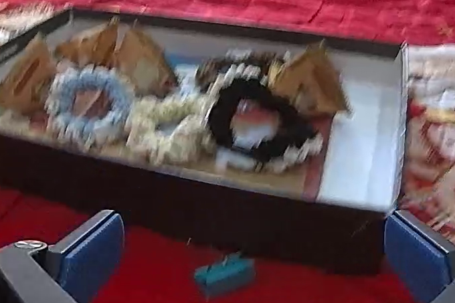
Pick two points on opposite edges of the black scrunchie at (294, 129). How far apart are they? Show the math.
Physical size ≈ 5.1 cm
Edges: (217, 97), (288, 148)
Size in pixels = √((288 - 217)² + (148 - 97)²) = 87 px
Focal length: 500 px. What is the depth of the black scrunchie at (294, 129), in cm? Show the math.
Depth = focal length · physical size / size in pixels = 500 · 5.1 / 87 = 29.3 cm
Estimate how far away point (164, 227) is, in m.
0.25
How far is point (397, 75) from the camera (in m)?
0.39
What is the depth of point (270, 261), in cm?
23.6
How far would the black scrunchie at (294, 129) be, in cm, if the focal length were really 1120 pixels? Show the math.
Depth = focal length · physical size / size in pixels = 1120 · 5.1 / 87 = 65.7 cm
